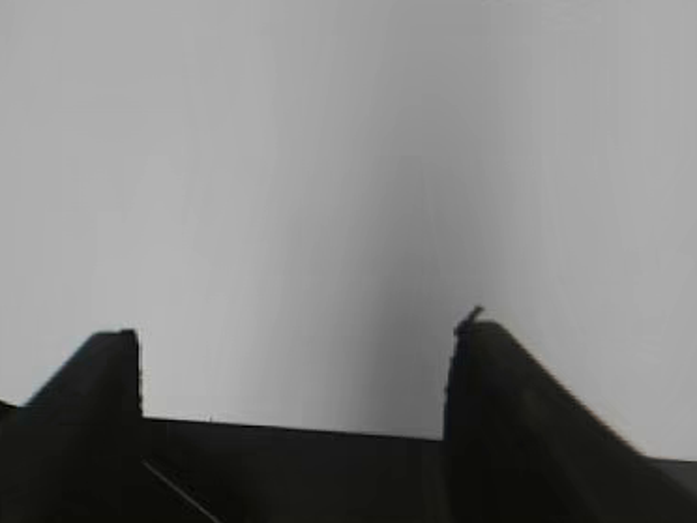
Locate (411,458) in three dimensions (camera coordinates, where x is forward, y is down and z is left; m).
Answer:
(0.353, 0.074, -0.023)

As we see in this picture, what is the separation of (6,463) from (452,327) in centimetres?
27.2

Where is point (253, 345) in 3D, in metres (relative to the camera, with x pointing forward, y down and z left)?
(0.344, 0.032, 0.035)

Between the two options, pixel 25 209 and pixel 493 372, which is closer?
pixel 493 372

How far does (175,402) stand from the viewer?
34.2 centimetres

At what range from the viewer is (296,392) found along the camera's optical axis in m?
0.34

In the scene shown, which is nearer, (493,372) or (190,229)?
(493,372)

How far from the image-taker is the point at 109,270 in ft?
1.13

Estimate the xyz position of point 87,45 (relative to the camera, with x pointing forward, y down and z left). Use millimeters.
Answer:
(349, -83, 101)

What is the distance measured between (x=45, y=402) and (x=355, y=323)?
253 mm

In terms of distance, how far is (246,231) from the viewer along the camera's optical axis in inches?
13.65

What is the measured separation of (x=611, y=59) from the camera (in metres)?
0.35

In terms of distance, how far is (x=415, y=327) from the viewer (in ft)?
1.14

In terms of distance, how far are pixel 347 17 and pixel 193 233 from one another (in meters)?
0.10

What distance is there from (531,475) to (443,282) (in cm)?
25.9

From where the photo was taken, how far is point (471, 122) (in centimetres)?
35.1

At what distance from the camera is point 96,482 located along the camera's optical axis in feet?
0.32

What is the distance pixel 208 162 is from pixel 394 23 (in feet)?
0.29

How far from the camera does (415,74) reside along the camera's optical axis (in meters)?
0.35

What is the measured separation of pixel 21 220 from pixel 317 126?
11.8cm

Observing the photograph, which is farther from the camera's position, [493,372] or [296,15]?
[296,15]
